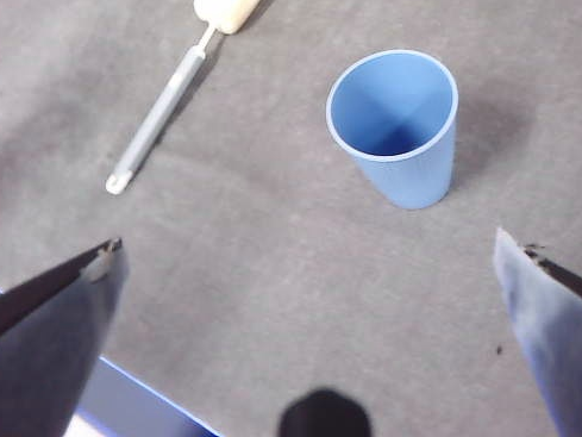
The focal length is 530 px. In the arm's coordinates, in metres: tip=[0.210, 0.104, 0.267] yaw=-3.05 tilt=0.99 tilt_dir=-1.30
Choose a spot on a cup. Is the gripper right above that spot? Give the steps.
Cup: pixel (393, 102)
Where the gripper would land: (417, 414)
Gap right in the image ≈ 0.008 m (measured parallel to the ground, though from here the point appears left of the landing spot)
Gap up in the image ≈ 0.194 m
Image right, in the arm's axes = (cos(yaw), sin(yaw)) = (cos(-3.05), sin(-3.05)) = (-0.996, -0.091)
Image up, in the arm's axes = (-sin(yaw), cos(yaw)) = (0.091, -0.996)
Move = gap right * image right + gap up * image up = 0.008 * (-0.996, -0.091) + 0.194 * (0.091, -0.996) = (0.010, -0.194) m
Goal = tip + move = (0.210, 0.104) + (0.010, -0.194) = (0.220, -0.090) m
Distance to move = sqrt(0.010^2 + (-0.194)^2) = 0.194 m
Lined up (within 0.02 m)? 0.194 >= 0.02, so no
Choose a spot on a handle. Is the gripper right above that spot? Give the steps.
Handle: pixel (152, 126)
Where the gripper would land: (417, 414)
Gap right in the image ≈ -0.228 m
Gap up in the image ≈ 0.254 m
Image right, in the arm's axes = (cos(yaw), sin(yaw)) = (cos(-3.05), sin(-3.05)) = (-0.996, -0.091)
Image up, in the arm's axes = (-sin(yaw), cos(yaw)) = (0.091, -0.996)
Move = gap right * image right + gap up * image up = -0.228 * (-0.996, -0.091) + 0.254 * (0.091, -0.996) = (0.250, -0.232) m
Goal = tip + move = (0.210, 0.104) + (0.250, -0.232) = (0.460, -0.128) m
Distance to move = sqrt(0.250^2 + (-0.232)^2) = 0.341 m
Lined up (within 0.02 m)? 0.341 >= 0.02, so no
